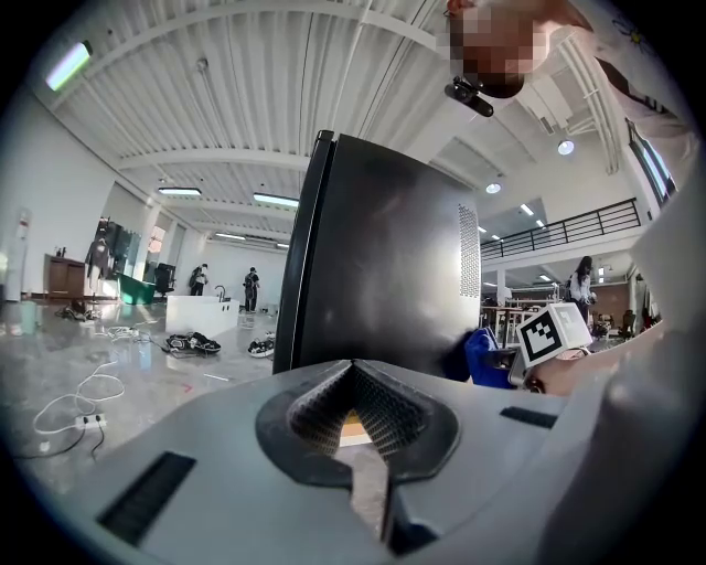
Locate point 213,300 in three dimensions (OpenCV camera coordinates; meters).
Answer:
(-2.730, 0.419, 2.752)

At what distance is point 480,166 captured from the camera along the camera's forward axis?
3.314 m

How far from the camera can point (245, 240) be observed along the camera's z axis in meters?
4.728

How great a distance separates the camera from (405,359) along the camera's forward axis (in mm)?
253

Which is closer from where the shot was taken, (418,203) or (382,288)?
(382,288)

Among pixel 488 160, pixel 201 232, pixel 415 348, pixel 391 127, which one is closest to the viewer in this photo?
pixel 415 348

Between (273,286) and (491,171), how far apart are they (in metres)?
7.372

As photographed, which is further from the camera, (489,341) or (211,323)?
(211,323)

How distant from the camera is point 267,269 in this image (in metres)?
4.966

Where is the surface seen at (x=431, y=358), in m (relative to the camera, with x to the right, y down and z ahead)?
(0.144, 0.141, 0.266)

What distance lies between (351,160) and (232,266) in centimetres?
581.0

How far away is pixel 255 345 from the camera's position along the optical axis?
2090 millimetres

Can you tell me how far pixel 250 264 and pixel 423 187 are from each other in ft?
18.433

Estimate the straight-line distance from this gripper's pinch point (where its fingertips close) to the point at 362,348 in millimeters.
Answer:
136

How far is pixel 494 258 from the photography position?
17.632ft

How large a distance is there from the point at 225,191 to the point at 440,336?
4554mm

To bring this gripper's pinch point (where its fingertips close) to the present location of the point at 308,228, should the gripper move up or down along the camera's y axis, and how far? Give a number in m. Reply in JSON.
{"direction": "up", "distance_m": 0.127}

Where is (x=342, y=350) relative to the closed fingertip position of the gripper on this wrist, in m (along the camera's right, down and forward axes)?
(-0.021, 0.048, 0.119)

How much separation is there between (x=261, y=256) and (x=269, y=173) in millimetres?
2975

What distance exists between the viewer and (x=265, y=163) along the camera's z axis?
6.781 feet

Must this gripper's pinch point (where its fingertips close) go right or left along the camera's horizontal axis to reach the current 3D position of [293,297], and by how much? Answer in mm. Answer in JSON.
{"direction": "left", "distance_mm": 87}

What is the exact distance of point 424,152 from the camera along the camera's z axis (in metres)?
1.612

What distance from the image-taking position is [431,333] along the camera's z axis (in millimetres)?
270

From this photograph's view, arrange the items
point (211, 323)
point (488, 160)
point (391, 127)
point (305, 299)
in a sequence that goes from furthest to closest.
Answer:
1. point (488, 160)
2. point (211, 323)
3. point (391, 127)
4. point (305, 299)

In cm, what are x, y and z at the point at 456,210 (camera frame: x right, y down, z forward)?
(22.9, -15.2, 31.5)

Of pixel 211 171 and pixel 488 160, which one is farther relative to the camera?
pixel 488 160

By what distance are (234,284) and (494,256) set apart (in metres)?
9.580
